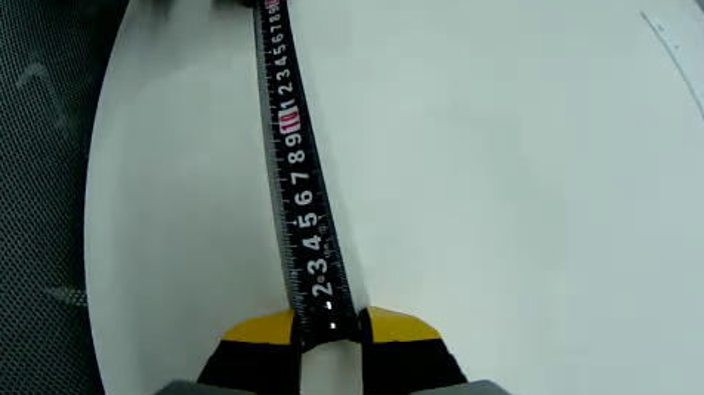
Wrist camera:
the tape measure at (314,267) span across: 0.9 inches
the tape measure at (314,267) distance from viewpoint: 4.7 inches
